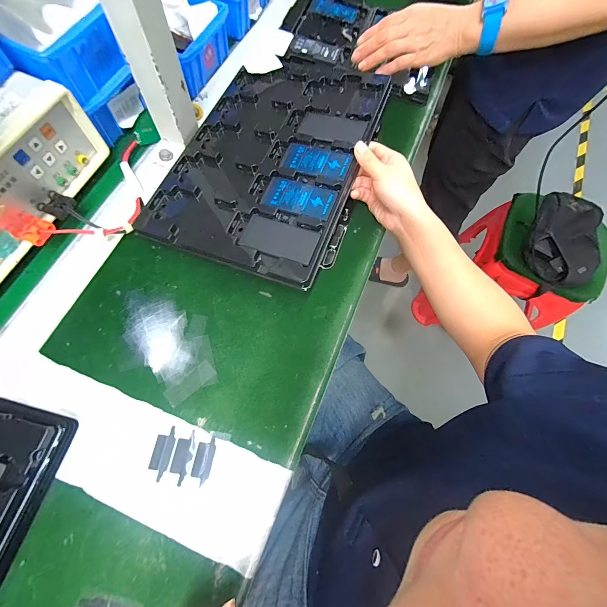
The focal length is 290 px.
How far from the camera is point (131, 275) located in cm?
35.2

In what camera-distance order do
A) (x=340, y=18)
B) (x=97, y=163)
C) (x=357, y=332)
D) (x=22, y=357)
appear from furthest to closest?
(x=357, y=332) → (x=340, y=18) → (x=97, y=163) → (x=22, y=357)

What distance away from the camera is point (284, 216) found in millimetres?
347

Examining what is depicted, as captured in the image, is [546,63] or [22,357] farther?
[546,63]

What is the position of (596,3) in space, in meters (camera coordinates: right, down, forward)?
(0.328, -0.336, 0.329)

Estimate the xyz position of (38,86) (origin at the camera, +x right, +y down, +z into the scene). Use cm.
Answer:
(-27.3, -22.4, 30.3)

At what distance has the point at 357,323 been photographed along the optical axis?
3.562ft

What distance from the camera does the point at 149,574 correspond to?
0.261 metres

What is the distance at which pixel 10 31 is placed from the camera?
318mm

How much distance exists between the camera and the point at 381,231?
0.395m

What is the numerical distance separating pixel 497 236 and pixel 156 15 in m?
0.847

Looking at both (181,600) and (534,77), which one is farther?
(534,77)

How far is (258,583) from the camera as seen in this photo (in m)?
0.447

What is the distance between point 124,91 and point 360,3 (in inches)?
17.90

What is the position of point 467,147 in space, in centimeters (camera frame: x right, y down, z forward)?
(31.8, -30.4, 57.1)

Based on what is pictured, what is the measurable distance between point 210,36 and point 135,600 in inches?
26.25

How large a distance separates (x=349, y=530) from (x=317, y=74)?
22.74 inches

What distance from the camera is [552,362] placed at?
0.274 m

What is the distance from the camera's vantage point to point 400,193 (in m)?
0.346

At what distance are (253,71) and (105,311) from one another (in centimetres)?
40.3

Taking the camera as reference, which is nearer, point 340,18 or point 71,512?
point 71,512

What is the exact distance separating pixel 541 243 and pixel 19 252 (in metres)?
0.993

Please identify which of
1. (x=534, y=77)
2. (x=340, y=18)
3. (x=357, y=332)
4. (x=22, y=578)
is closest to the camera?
(x=22, y=578)
